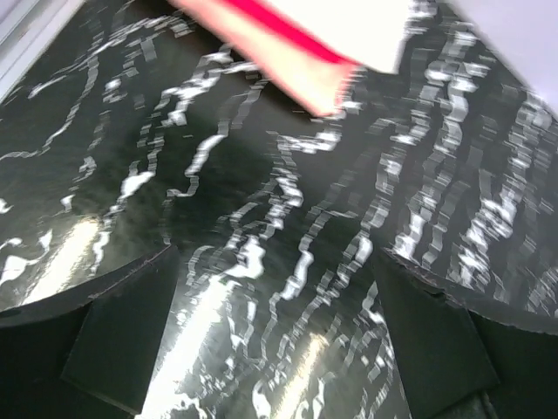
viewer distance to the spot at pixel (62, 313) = 7.4 cm
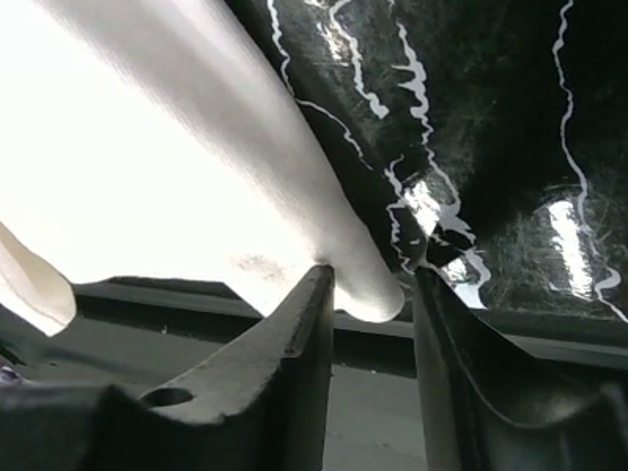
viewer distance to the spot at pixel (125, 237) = 18.7 cm
